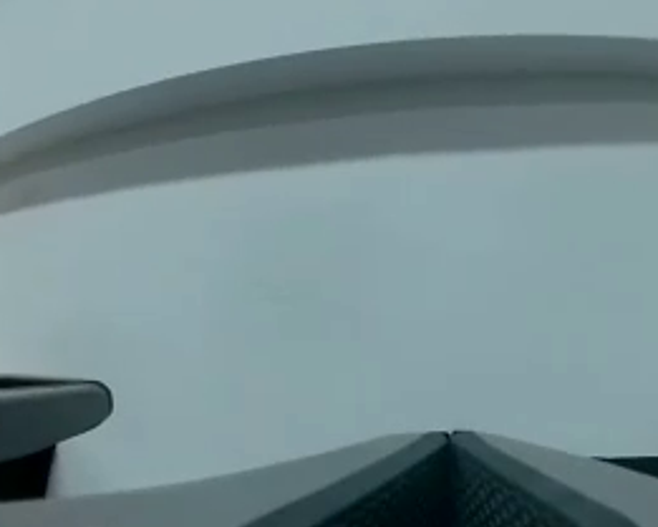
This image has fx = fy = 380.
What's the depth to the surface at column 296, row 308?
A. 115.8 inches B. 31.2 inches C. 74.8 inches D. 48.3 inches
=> B. 31.2 inches
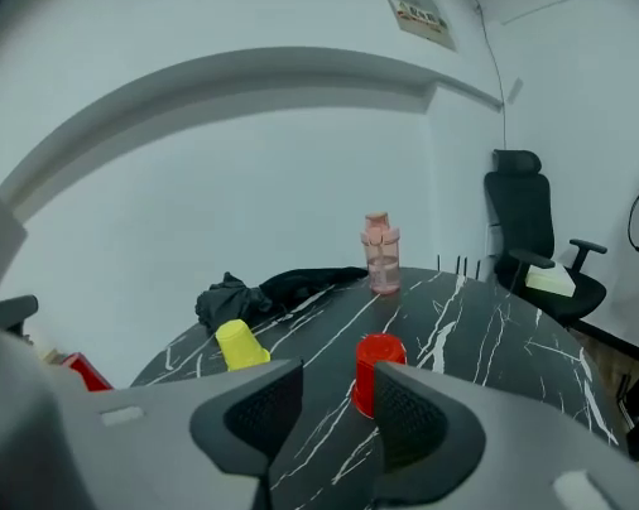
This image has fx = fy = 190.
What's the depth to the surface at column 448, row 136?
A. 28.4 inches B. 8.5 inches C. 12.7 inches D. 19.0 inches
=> A. 28.4 inches
